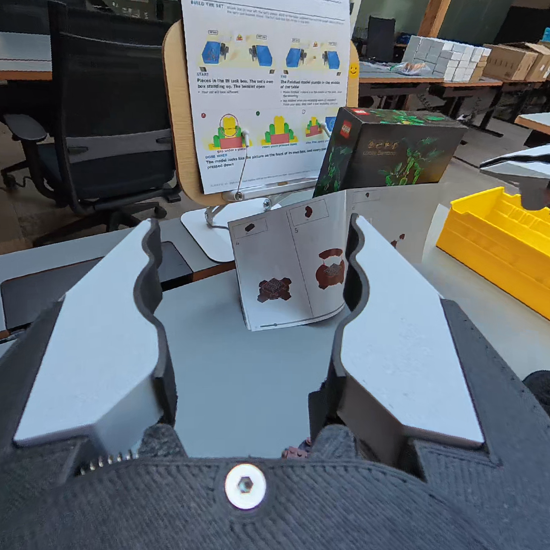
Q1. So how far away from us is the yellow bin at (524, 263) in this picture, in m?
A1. Around 0.619 m.

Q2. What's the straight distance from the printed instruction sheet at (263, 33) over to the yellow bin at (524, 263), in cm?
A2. Roughly 56.8 cm in a straight line.

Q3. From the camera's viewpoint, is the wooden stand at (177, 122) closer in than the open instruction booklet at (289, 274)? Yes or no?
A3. yes

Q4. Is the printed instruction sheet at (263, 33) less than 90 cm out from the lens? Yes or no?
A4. yes

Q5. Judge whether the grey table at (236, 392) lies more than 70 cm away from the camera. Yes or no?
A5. no

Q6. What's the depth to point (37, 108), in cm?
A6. Roughly 126.8 cm.

